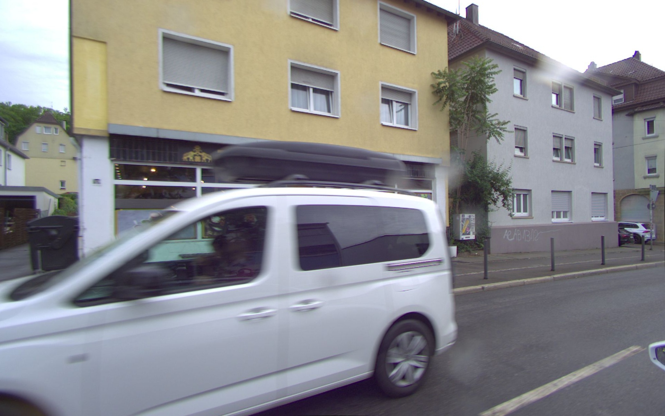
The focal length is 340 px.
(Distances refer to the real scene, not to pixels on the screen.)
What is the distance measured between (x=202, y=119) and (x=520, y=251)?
14.0 metres

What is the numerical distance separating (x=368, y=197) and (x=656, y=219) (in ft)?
124

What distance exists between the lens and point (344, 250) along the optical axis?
271 centimetres

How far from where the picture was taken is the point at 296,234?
2903 mm

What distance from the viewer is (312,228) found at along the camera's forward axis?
9.92 ft

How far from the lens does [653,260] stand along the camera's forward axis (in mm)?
12334

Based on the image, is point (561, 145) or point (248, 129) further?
point (561, 145)

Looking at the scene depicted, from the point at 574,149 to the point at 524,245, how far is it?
24.5 ft

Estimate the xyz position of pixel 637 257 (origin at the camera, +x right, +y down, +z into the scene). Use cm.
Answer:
(1120, 167, 1263)

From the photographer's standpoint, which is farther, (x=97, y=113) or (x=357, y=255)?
(x=97, y=113)

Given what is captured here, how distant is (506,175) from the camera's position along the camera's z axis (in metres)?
14.0

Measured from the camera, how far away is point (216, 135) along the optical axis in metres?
9.11

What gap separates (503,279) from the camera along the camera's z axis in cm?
783

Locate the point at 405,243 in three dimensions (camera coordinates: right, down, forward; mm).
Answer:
(636, 290, 3099)

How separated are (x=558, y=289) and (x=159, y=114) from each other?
1002 centimetres

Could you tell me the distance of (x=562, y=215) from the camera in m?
19.3

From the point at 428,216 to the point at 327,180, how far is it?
1056 mm

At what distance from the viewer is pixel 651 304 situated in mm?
6133

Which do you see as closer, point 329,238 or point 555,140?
point 329,238

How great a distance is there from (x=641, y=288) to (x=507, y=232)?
8851mm

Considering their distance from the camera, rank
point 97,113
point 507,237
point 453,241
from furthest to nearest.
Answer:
1. point 507,237
2. point 97,113
3. point 453,241

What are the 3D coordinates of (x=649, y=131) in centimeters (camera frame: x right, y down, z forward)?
(2688, -646, 2910)

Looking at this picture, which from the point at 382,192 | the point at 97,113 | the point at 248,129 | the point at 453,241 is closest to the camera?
the point at 382,192
